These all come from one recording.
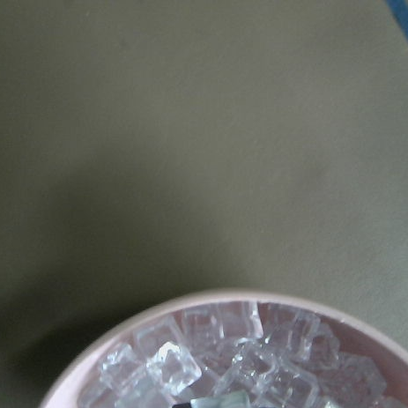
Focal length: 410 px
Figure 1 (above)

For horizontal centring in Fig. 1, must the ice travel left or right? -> Left
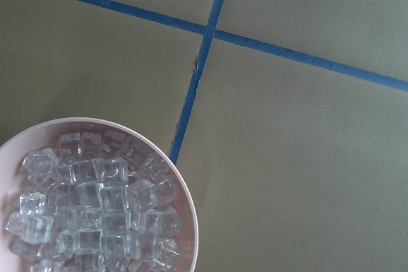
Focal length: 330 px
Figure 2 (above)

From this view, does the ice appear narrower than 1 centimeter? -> No
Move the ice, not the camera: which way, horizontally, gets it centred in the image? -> Right
